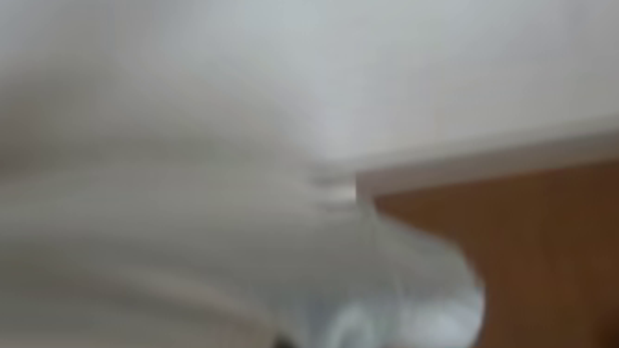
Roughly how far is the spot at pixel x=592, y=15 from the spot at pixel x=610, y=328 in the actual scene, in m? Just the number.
0.246
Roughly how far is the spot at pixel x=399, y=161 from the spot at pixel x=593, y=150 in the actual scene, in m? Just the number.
0.176
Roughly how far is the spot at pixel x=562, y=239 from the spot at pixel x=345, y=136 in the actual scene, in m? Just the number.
0.212
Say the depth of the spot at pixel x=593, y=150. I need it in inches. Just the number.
20.9
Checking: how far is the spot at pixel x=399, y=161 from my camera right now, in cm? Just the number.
52.3
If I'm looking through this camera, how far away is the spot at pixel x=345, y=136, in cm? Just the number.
48.8
